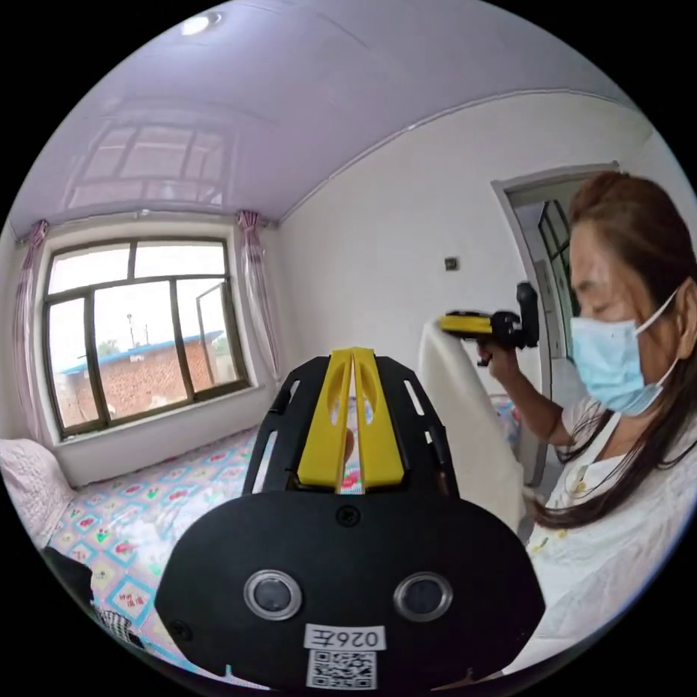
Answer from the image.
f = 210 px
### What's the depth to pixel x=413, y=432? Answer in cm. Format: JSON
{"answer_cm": 7.4}

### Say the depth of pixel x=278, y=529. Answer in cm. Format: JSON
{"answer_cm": 4.1}

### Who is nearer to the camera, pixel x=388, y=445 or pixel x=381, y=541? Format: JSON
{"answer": "pixel x=381, y=541"}

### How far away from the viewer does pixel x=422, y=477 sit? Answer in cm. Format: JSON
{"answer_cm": 6.0}

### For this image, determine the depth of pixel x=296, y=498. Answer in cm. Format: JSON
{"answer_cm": 4.9}

